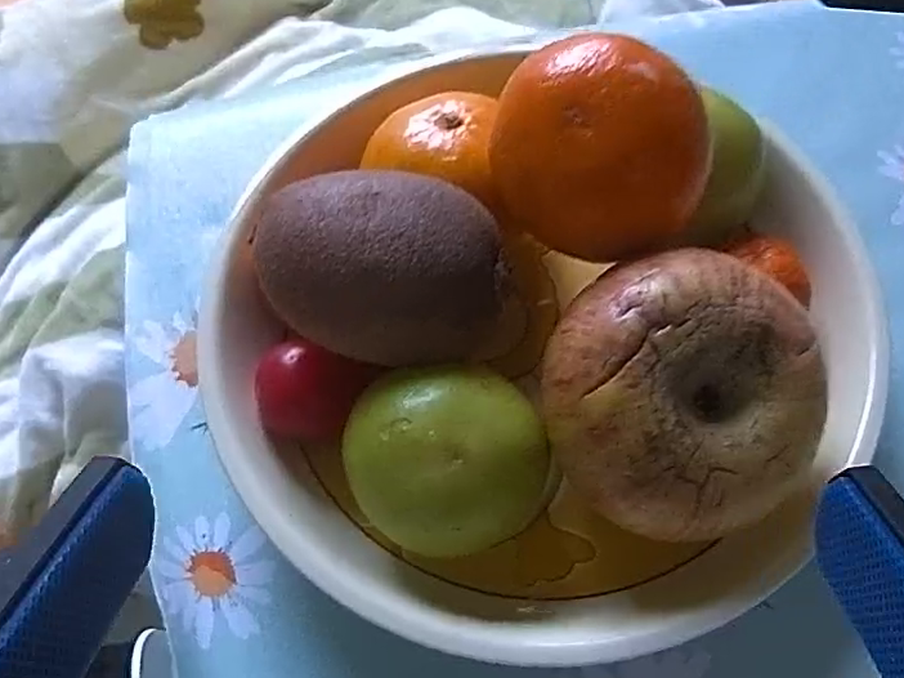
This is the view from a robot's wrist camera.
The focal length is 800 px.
1. Sorting the kiwi at 385,268 and the big orange at 598,146 by pixel x in descending order, which comes first, the big orange at 598,146 or the kiwi at 385,268?
The big orange
2. If you removed whichever of the kiwi at 385,268 or the wrinkled apple at 688,395 is further right in the image, which would remain?
The kiwi
3. If the green apple at 450,465 were turned to face toward the big orange at 598,146, which way would it face in the image, left or right?
Right
4. Sharing only one half of the picture, left or right, which half would mostly show the bowl at 862,291?
Right
5. If the photo were rotated 180 degrees, which side of the wrinkled apple at 688,395 would the green apple at 450,465 be on, right or left?
Right
